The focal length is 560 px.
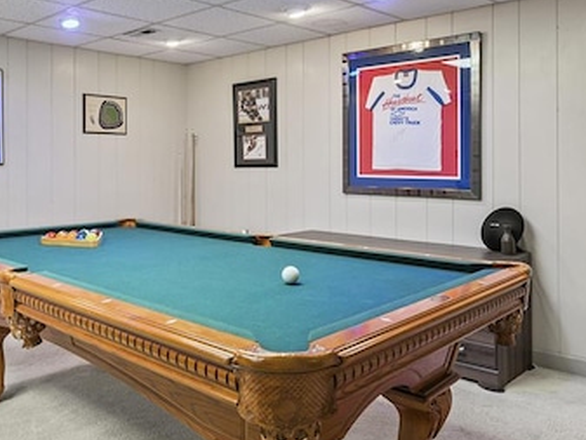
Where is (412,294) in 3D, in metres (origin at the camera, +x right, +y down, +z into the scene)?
(0.39, 0.24, 1.92)

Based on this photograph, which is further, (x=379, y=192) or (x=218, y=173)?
(x=218, y=173)

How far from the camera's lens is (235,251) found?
2827mm

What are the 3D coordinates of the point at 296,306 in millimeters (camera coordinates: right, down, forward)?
(4, 267, 1795)

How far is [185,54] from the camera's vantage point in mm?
5224

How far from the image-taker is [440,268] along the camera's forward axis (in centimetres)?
240

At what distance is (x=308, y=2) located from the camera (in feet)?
11.6

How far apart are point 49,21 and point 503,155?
3.34 meters

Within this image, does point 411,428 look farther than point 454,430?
No

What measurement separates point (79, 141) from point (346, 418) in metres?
4.15

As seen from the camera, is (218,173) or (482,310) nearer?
(482,310)

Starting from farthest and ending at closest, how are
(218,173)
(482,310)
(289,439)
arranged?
(218,173)
(482,310)
(289,439)

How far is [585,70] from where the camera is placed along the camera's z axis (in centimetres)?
346

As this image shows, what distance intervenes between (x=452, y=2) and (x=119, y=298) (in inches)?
117

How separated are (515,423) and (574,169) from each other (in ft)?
5.11

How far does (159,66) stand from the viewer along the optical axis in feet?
18.2

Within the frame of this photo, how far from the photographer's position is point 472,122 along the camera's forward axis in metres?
3.89

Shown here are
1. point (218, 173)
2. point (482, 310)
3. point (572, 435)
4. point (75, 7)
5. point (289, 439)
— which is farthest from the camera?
point (218, 173)

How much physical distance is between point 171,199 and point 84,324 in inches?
164

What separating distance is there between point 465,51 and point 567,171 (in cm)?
102

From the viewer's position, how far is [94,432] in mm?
2680

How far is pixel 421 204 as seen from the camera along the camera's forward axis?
13.7ft

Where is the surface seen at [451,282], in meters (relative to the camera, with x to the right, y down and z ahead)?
(0.55, 0.21, 2.09)
